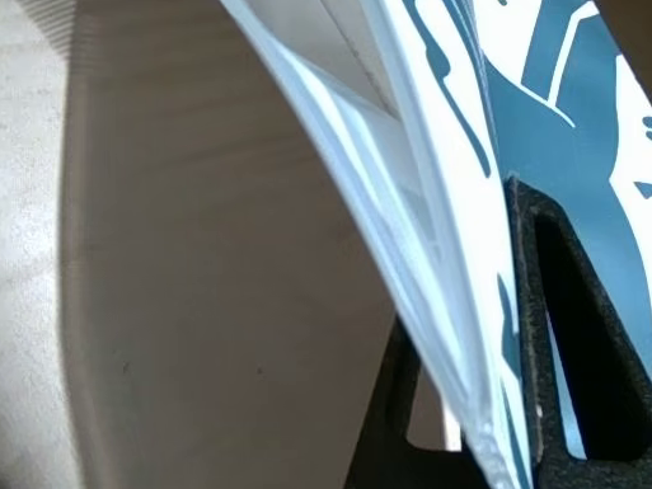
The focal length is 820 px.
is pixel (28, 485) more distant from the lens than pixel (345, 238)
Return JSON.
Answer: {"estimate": false}
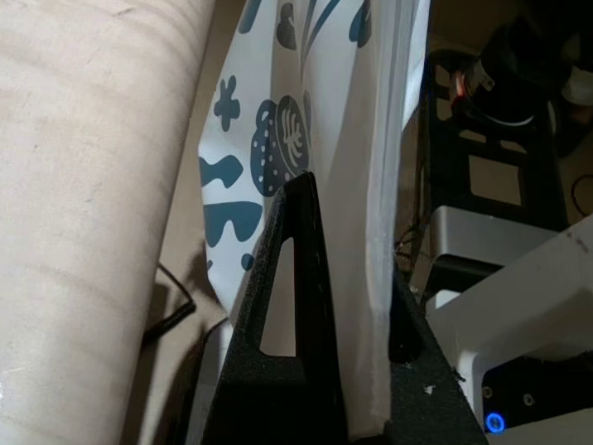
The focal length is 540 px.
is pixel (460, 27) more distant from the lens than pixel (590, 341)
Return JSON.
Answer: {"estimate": true}
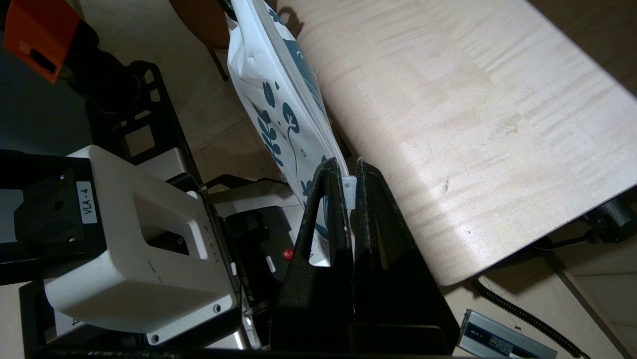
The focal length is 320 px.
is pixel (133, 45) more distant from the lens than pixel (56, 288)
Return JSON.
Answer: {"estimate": true}
